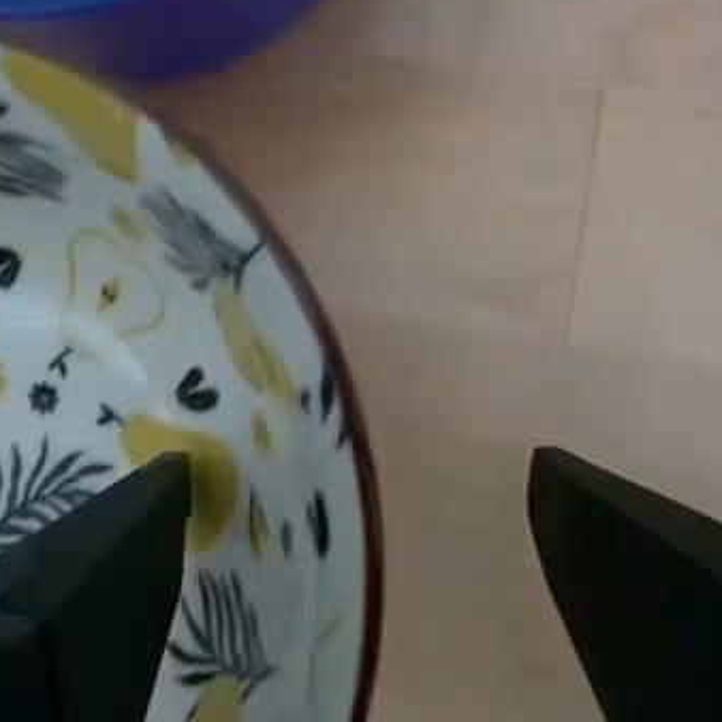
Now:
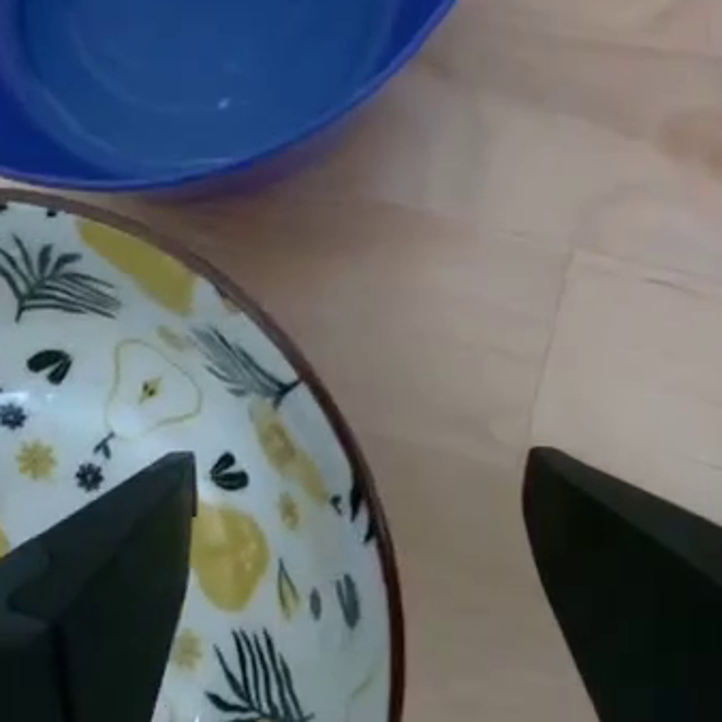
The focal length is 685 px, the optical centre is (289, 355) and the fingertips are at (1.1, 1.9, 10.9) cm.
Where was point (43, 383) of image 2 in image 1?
out of view
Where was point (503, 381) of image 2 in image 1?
[532, 243]
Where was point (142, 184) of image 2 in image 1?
[56, 11]
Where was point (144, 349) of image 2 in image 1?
[99, 242]
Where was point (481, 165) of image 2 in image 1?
[489, 3]
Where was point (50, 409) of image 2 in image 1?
out of view
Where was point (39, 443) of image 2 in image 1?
out of view
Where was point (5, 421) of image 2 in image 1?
out of view
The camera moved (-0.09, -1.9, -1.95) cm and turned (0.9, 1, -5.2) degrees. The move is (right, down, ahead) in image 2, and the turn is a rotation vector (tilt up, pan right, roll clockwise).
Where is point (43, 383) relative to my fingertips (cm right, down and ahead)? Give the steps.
Match in image 1: out of view, so can't triangulate
Estimated depth ≈ 14.6 cm
Right of the camera = (x − centre x) × depth / focal length = (43 − 289) × 14.6 / 685 = -5.2 cm
Down from the camera = (y − centre y) × depth / focal length = (383 − 355) × 14.6 / 685 = 0.6 cm
Offset = (right, down, depth) − fingertips = (-5.2, 0.6, 14.6) − (1.1, 1.9, 10.9) = (-6.3, -1.3, 3.7) cm
Would the fingertips close on that exact spot? no
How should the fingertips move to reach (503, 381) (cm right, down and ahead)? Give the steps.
Match in image 1: (532, 243)
Lens distortion: small
Without the rotation = (532, 243) rotated by (-0.9, -1, 5.2) degrees = (527, 276)
Shift in y = 276 − 381 = -105 px
Pixels from centre = 276 − 355 = -79 px
Depth = (focal length × move down − pixels from centre × move ahead) / shift = (685 × (-1.9) − (-79) × (-1.95)) / (-105) = (-1301.5 − 154.05) / (-105) = -1455.55 / (-105) = 13.9 cm
Right of the camera = (x − centre x) × depth / focal length = (503 − 289) × 13.9 / 685 = 4.3 cm
Down from the camera = (y − centre y) × depth / focal length = (381 − 355) × 13.9 / 685 = 0.5 cm
Offset = (right, down, depth) − fingertips = (4.3, 0.5, 13.9) − (1.1, 1.9, 10.9) = (3.2, -1.4, 3.0) cm
Would the fingertips close on that exact spot? no
